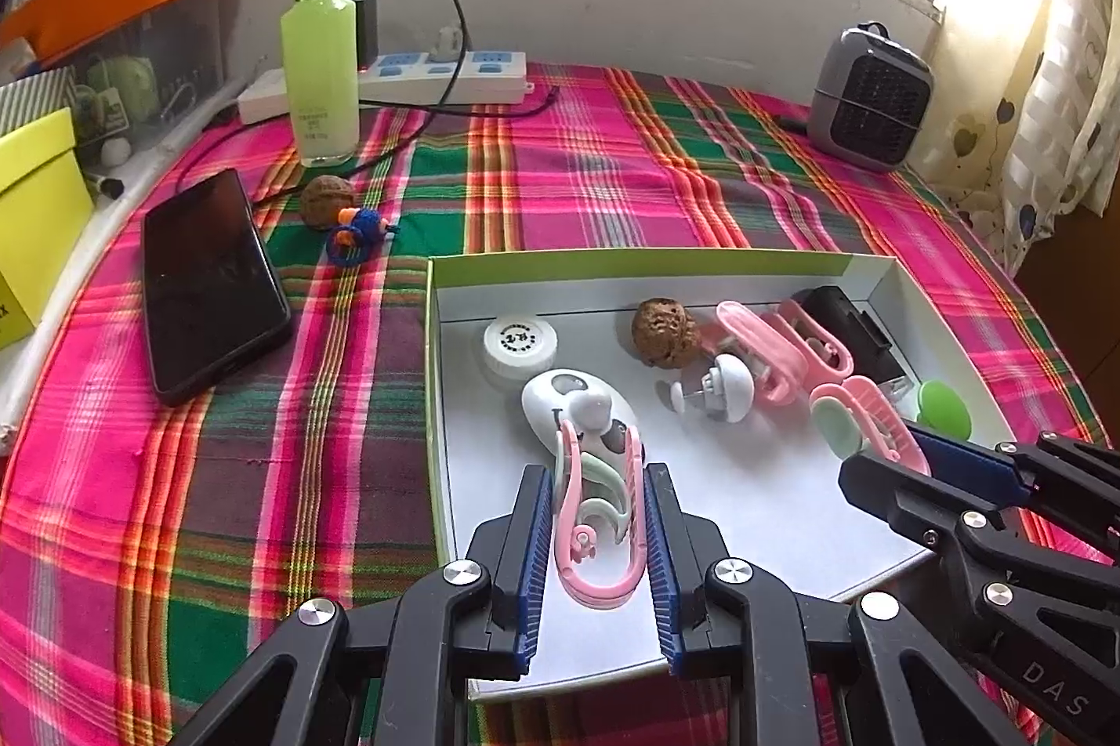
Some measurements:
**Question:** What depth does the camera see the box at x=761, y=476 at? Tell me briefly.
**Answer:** Approximately 17 cm.

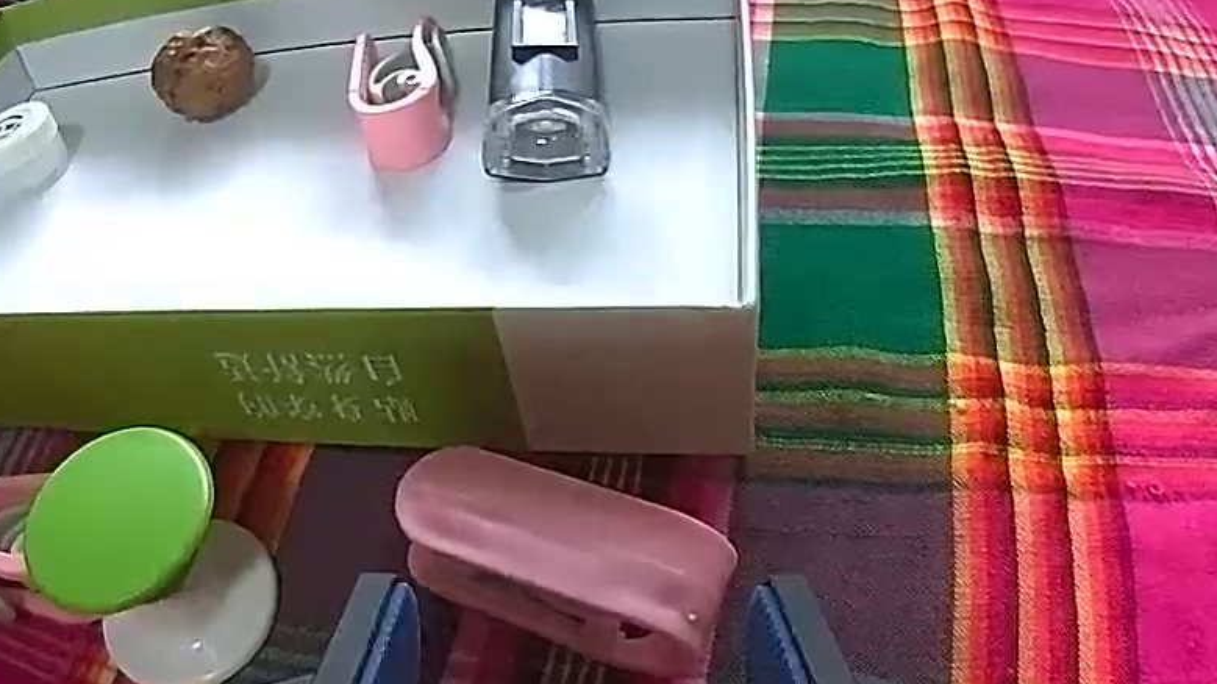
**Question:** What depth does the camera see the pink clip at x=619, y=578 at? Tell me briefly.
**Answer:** Approximately 13 cm.

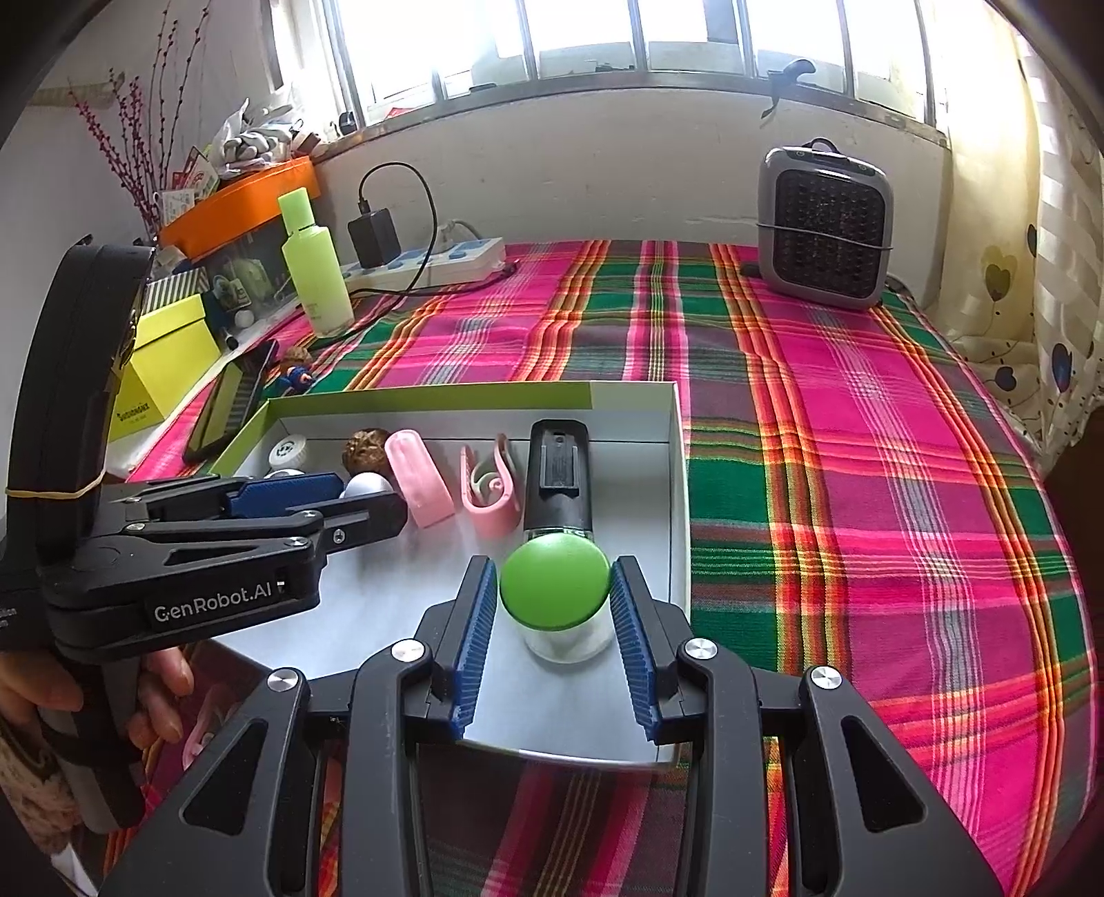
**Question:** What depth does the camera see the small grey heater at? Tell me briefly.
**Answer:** Approximately 23 cm.

